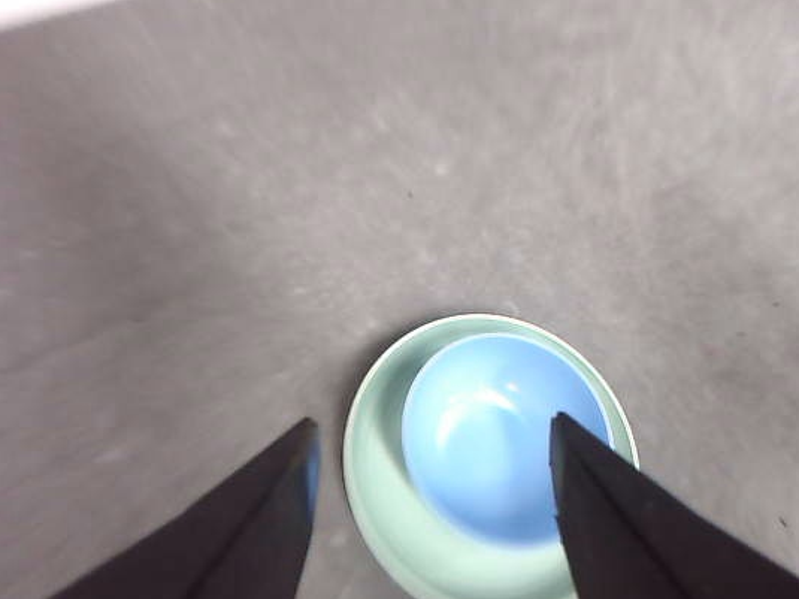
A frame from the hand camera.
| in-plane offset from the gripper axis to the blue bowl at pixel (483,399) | 3.2 centimeters to the right, then 18.1 centimeters down |
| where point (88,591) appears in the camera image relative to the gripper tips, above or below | below |
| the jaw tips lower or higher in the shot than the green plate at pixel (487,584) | higher |
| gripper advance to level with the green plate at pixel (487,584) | 22.4 centimeters |
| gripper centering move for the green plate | 3.1 centimeters to the right, then 25.9 centimeters down |
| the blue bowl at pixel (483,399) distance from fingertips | 36.4 centimeters |
